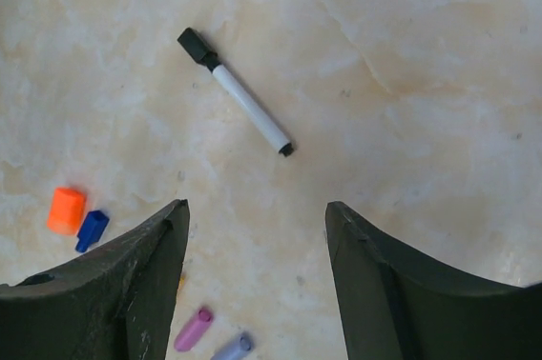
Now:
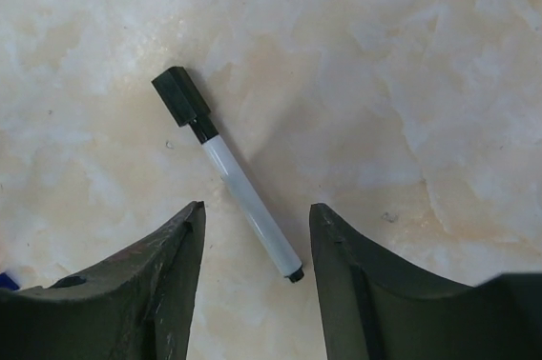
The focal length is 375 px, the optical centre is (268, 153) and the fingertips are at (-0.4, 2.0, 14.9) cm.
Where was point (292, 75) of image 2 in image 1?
[264, 16]
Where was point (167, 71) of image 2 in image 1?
[185, 31]
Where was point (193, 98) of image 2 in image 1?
[202, 43]
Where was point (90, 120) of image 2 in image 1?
[145, 84]
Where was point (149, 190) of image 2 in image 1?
[185, 121]
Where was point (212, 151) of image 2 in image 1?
[219, 76]
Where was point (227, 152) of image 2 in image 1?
[229, 74]
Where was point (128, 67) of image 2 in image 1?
[165, 41]
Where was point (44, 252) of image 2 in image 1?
[123, 187]
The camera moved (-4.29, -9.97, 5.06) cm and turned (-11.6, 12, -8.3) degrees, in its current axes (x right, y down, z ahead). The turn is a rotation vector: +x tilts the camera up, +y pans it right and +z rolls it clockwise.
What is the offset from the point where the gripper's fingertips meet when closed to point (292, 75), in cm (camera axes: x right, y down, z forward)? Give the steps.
In image 1: (264, 16)
Lens distortion: small
With the camera's turn undone = (264, 16) rotated by (11.6, -12, 8.3) degrees = (208, -87)
Parallax in y = -87 - 75 = -162 px
Pixels from centre = -87 - 153 = -240 px
Depth = (focal length × move down - pixels from centre × move ahead) / parallax = (375 × (-9.97) - (-240) × 5.06) / (-162) = (-3738.75 - (-1214.4)) / (-162) = -2524.35 / (-162) = 15.6 cm
Right of the camera = (x - centre x) × depth / focal length = (292 - 268) × 15.6 / 375 = 1.0 cm
Down from the camera = (y - centre y) × depth / focal length = (75 - 153) × 15.6 / 375 = -3.2 cm
From the fingertips = (right, down, depth) - fingertips = (1.0, -3.2, 15.6) - (-0.4, 2.0, 14.9) = (1.4, -5.2, 0.7) cm
Between the fingers? no
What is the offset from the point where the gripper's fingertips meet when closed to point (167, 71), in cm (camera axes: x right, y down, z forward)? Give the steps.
In image 1: (185, 31)
Lens distortion: small
With the camera's turn undone = (185, 31) rotated by (11.6, -12, 8.3) degrees = (112, -93)
Parallax in y = -93 - 71 = -164 px
Pixels from centre = -93 - 153 = -246 px
Depth = (focal length × move down - pixels from centre × move ahead) / parallax = (375 × (-9.97) - (-246) × 5.06) / (-164) = (-3738.75 - (-1244.76)) / (-164) = -2493.99 / (-164) = 15.2 cm
Right of the camera = (x - centre x) × depth / focal length = (167 - 268) × 15.2 / 375 = -4.1 cm
Down from the camera = (y - centre y) × depth / focal length = (71 - 153) × 15.2 / 375 = -3.3 cm
From the fingertips = (right, down, depth) - fingertips = (-4.1, -3.3, 15.2) - (-0.4, 2.0, 14.9) = (-3.7, -5.3, 0.3) cm
Between the fingers? no
